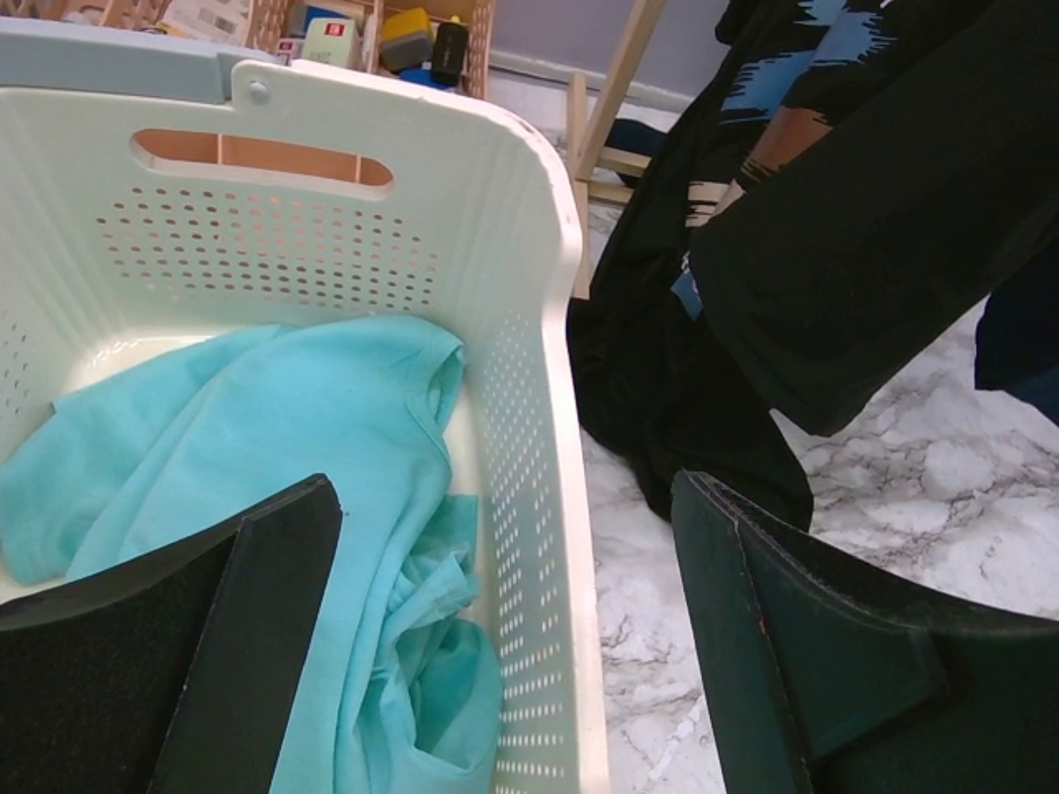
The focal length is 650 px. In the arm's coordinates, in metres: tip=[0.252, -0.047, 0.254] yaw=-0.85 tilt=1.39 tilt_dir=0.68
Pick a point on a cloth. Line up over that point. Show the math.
Cloth: at (149, 455)
Where the gripper would land: (432, 618)
Offset right in the picture ≈ -0.141 m
Offset up in the picture ≈ 0.079 m
Picture right, in the arm's axes = (cos(yaw), sin(yaw)) = (cos(-0.85), sin(-0.85)) = (0.660, -0.751)
Picture up, in the arm's axes = (-sin(yaw), cos(yaw)) = (0.751, 0.660)
Move = offset right * picture right + offset up * picture up = -0.141 * (0.660, -0.751) + 0.079 * (0.751, 0.660) = (-0.034, 0.158) m
Goal = tip + move = (0.252, -0.047) + (-0.034, 0.158) = (0.218, 0.111) m
Distance to move = sqrt((-0.034)^2 + 0.158^2) = 0.162 m
Already lined up (within 0.02 m)? 0.162 >= 0.02, so no
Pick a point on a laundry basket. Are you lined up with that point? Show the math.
Laundry basket: at (138, 255)
Where the gripper would land: (432, 618)
Offset right in the picture ≈ -0.169 m
Offset up in the picture ≈ 0.182 m
Picture right, in the arm's axes = (cos(yaw), sin(yaw)) = (cos(-0.85), sin(-0.85)) = (0.660, -0.751)
Picture up, in the arm's axes = (-sin(yaw), cos(yaw)) = (0.751, 0.660)
Move = offset right * picture right + offset up * picture up = -0.169 * (0.660, -0.751) + 0.182 * (0.751, 0.660) = (0.025, 0.247) m
Goal = tip + move = (0.252, -0.047) + (0.025, 0.247) = (0.277, 0.200) m
Distance to move = sqrt(0.025^2 + 0.247^2) = 0.248 m
Lined up (within 0.02 m)? 0.248 >= 0.02, so no
